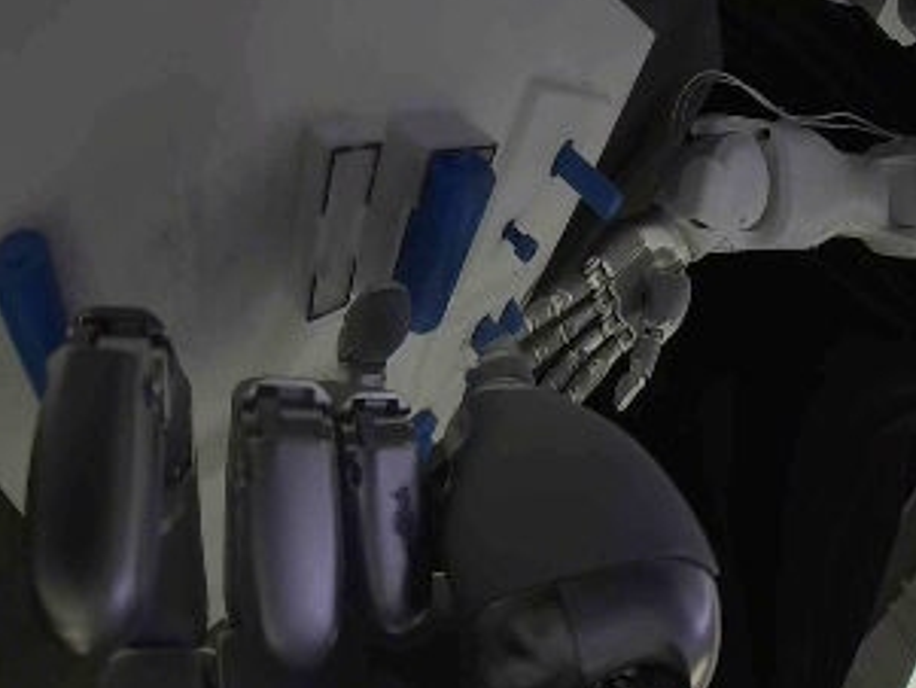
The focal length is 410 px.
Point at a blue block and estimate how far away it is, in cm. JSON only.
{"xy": [458, 187], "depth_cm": 12.9}
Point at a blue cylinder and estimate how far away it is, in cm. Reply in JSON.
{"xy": [570, 165], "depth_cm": 20.5}
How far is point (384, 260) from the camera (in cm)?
15.5
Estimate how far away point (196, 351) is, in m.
0.117
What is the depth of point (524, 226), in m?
0.240
